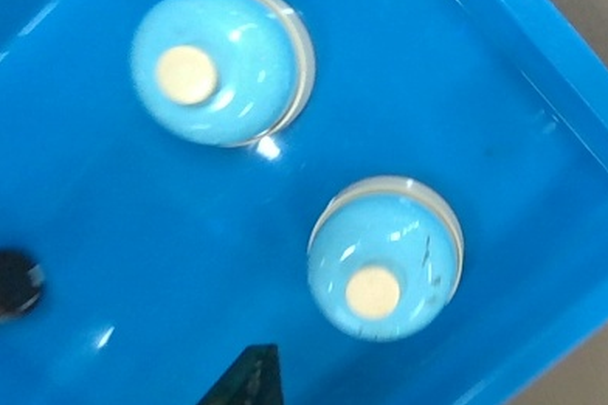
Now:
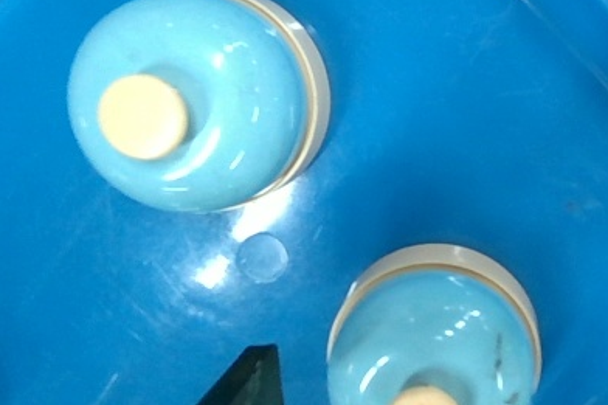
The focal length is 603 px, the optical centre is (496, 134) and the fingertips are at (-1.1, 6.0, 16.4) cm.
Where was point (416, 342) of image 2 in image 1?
[371, 240]
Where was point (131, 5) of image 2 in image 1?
out of view
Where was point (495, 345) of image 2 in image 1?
[425, 244]
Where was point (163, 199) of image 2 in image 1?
[194, 134]
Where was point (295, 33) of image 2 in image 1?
[290, 17]
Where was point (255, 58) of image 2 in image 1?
[261, 35]
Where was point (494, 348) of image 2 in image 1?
[424, 246]
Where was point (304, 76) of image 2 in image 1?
[296, 50]
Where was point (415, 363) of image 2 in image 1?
[370, 254]
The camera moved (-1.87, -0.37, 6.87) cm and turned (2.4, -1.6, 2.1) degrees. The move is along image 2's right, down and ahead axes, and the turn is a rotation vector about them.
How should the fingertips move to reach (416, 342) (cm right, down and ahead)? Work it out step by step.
In image 1: (371, 240)
Lens distortion: small
With the camera's turn undone = (371, 240) rotated by (-2.4, 1.6, -2.1) degrees = (392, 270)
Parallax in y = 270 − 342 = -72 px
Pixels from centre = 270 − 134 = 136 px
Depth = (focal length × move down − pixels from centre × move ahead) / parallax = (603 × (-0.37) − 136 × 6.87) / (-72) = (-223.11 − 934.32) / (-72) = -1157.43 / (-72) = 16.1 cm
Right of the camera = (x − centre x) × depth / focal length = (416 − 496) × 16.1 / 603 = -2.1 cm
Down from the camera = (y − centre y) × depth / focal length = (342 − 134) × 16.1 / 603 = 5.6 cm
Offset = (right, down, depth) − fingertips = (-2.1, 5.6, 16.1) − (-1.1, 6.0, 16.4) = (-1.0, -0.4, -0.3) cm
Between the fingers? yes
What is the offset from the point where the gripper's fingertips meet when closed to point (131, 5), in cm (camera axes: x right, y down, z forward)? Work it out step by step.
In image 1: out of view, so can't triangulate
Estimated depth ≈ 14.8 cm
Right of the camera = (x − centre x) × depth / focal length = (131 − 496) × 14.8 / 603 = -9.0 cm
Down from the camera = (y − centre y) × depth / focal length = (5 − 134) × 14.8 / 603 = -3.2 cm
Offset = (right, down, depth) − fingertips = (-9.0, -3.2, 14.8) − (-1.1, 6.0, 16.4) = (-7.9, -9.2, -1.6) cm
Between the fingers? no
